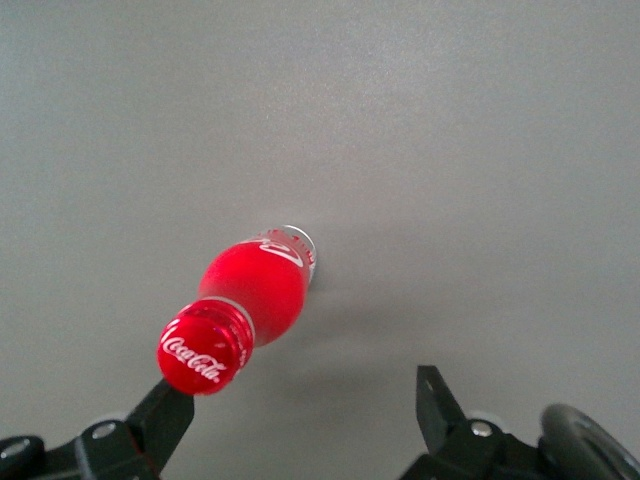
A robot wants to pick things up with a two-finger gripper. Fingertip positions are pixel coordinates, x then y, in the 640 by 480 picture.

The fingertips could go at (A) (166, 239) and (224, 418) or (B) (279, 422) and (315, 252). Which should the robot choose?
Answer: A

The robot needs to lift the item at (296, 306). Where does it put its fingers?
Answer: [[189, 263], [288, 353]]

